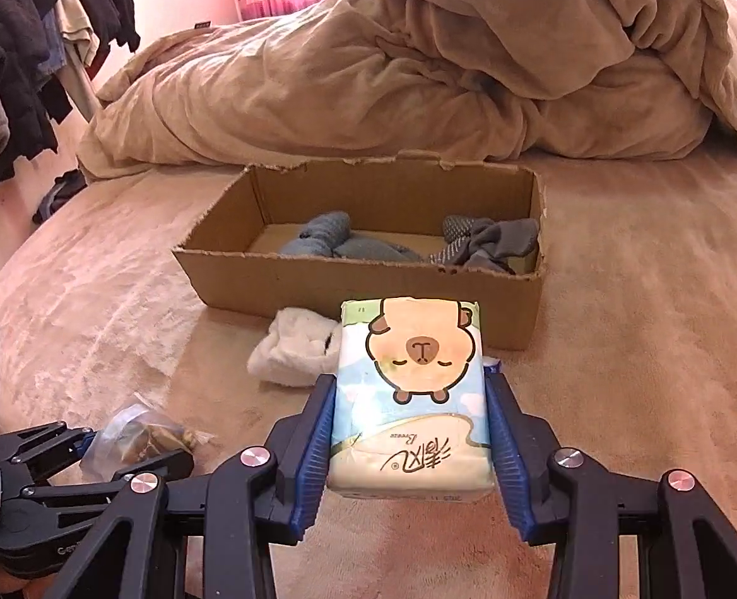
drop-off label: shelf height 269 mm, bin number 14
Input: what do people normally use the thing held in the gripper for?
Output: wiping hands, faces or noses
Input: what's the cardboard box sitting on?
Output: the cardboard box is on the bed.
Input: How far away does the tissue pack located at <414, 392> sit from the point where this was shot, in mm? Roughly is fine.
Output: 109
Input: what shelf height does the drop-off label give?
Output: the label gives a shelf height of 269 mm.
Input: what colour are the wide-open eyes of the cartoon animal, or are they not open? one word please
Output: closed
